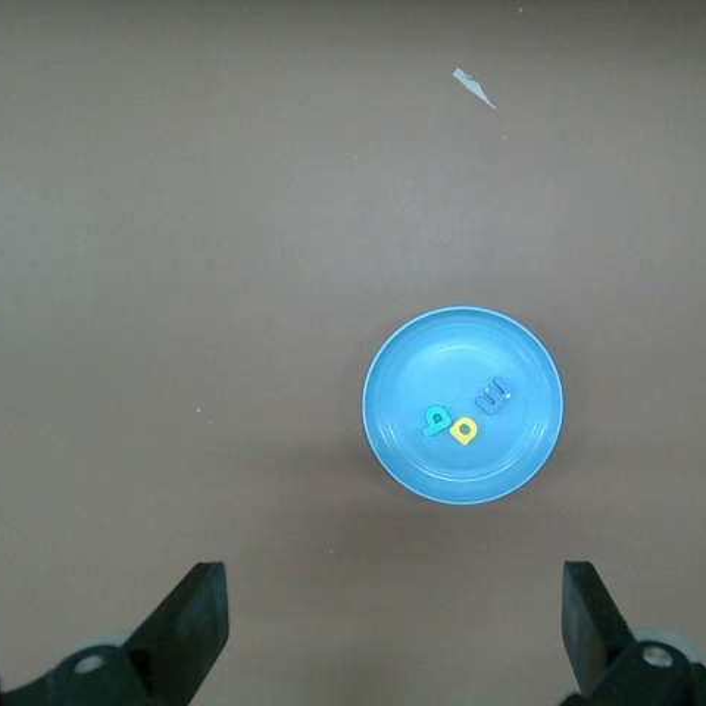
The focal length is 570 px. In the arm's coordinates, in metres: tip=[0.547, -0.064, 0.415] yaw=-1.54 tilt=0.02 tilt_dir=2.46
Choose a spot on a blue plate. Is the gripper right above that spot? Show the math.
Blue plate: pixel (462, 390)
Where the gripper would land: (428, 378)
Gap right in the image ~ 0.035 m
Gap up in the image ~ -0.012 m
Image right, in the arm's axes = (cos(yaw), sin(yaw)) = (cos(-1.54), sin(-1.54)) = (0.031, -1.000)
Image up, in the arm's axes = (-sin(yaw), cos(yaw)) = (1.000, 0.031)
Move = gap right * image right + gap up * image up = 0.035 * (0.031, -1.000) + (-0.012) * (1.000, 0.031) = (-0.011, -0.035) m
New position = tip + move = (0.547, -0.064) + (-0.011, -0.035) = (0.536, -0.099) m
Length of the move = sqrt((-0.011)**2 + (-0.035)**2) = 0.037 m
Lined up (within 0.02 m)? 0.037 >= 0.02, so no
